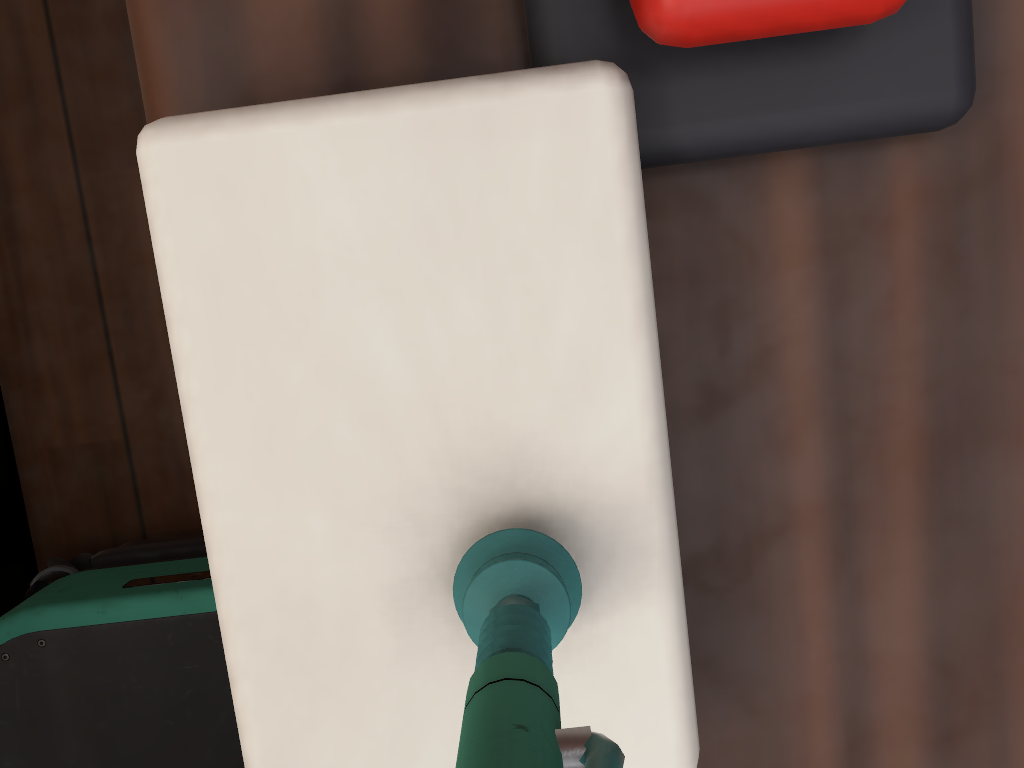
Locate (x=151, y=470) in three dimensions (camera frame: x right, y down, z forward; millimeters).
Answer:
(-440, 106, 1080)

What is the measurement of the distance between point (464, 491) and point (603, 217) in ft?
0.261

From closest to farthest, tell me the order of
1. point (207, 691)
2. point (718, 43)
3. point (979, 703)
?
1. point (718, 43)
2. point (979, 703)
3. point (207, 691)

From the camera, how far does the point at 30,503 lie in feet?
3.572

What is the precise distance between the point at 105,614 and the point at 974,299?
808 mm

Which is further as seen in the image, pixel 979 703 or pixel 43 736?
pixel 43 736

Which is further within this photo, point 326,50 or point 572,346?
point 326,50

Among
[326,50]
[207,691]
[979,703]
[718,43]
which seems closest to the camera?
[718,43]

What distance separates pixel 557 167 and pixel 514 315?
0.039 metres

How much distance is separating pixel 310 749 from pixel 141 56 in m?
0.207

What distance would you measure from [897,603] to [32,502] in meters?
1.083

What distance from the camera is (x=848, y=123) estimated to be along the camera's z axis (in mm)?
238

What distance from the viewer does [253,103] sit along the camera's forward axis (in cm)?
25.8

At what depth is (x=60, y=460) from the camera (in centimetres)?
108.0

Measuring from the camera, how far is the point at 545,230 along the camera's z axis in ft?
0.735

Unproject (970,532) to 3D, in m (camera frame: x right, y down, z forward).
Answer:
(0.141, 0.046, 0.271)

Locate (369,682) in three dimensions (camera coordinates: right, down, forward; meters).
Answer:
(-0.039, 0.082, 0.242)

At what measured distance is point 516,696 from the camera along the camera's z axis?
153 mm

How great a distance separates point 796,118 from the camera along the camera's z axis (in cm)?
23.7

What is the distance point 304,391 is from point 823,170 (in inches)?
6.32

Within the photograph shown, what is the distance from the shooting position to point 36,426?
1.075 meters

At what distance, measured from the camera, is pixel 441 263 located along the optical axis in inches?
8.88

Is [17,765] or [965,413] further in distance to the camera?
[17,765]
